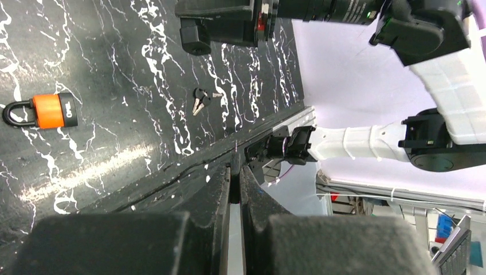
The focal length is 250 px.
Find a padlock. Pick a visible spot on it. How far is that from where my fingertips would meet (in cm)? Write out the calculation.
Where the fingertips would meet: pixel (234, 169), depth: about 14.9 cm
Padlock: pixel (53, 106), depth: about 31.4 cm
Ahead = object depth - fingertip depth = 31.4 - 14.9 = 16.5 cm
Right of the fingertips: about -23.5 cm
Down from the fingertips: about -6.1 cm
Distance = sqrt(ahead^2 + right^2 + down^2) = sqrt(16.5^2 + (-23.5)^2 + (-6.1)^2) = 29.4 cm
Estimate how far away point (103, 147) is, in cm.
38.0
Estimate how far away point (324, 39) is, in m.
0.761
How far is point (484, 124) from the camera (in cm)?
31.0
